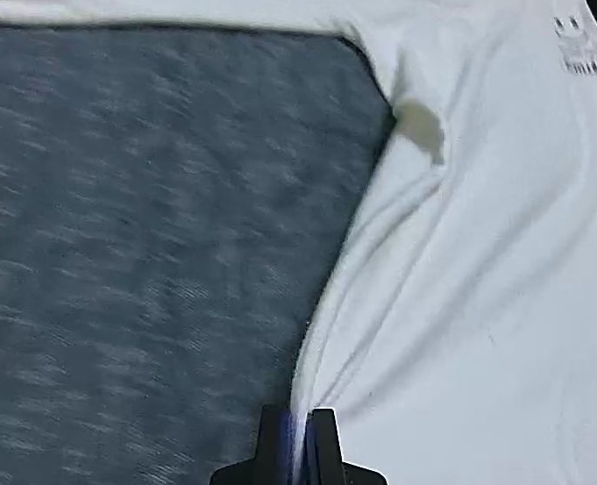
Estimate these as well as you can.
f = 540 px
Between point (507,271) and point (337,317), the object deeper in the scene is point (507,271).
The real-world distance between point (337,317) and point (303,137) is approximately 123 mm.
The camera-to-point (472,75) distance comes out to 379 mm.
